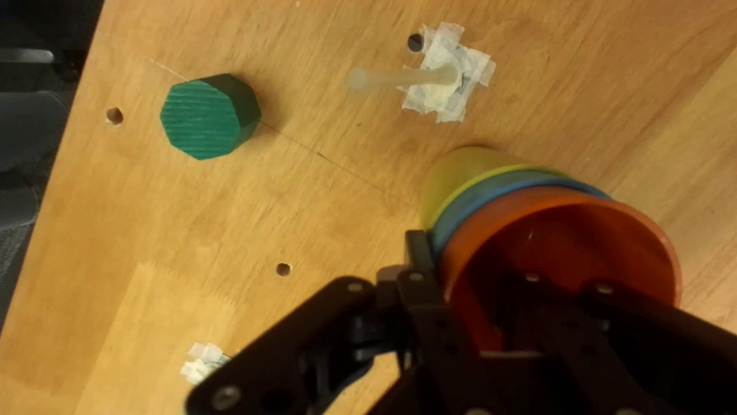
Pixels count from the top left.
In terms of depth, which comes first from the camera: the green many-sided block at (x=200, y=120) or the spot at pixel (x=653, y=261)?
Going with the spot at pixel (x=653, y=261).
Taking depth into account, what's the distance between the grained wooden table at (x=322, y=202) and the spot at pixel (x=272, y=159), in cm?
It's about 3.9 cm.
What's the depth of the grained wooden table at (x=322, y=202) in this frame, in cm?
Around 25.7 cm.
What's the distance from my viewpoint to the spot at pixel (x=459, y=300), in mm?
Roughly 172 mm from the viewpoint.
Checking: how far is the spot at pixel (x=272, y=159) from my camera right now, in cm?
The depth is 24.9 cm.
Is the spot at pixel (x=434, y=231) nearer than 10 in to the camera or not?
Yes.
